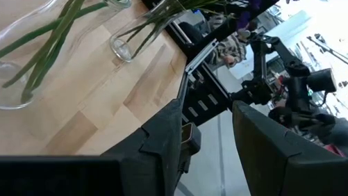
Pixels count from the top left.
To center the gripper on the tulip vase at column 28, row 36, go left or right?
left

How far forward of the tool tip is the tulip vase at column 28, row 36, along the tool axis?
7.0 cm

